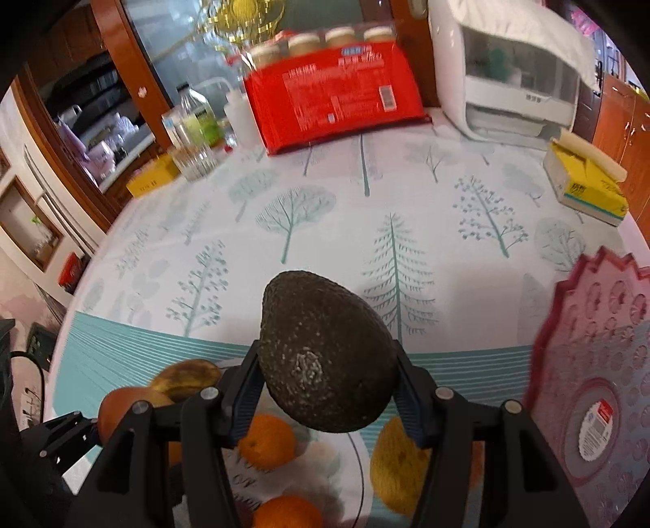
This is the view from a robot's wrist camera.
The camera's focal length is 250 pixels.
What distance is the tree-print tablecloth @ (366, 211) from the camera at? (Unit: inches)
Its depth is about 10.3 in.
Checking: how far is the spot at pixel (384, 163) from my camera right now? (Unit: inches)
Estimated at 12.1 in.
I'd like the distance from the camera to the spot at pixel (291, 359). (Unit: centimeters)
Maybe 8.2 cm.
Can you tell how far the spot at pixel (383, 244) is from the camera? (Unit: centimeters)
It's 23.2 cm away.
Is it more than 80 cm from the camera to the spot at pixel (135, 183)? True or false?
False
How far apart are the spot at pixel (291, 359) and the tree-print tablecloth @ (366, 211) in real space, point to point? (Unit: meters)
Best guess: 0.215 m.
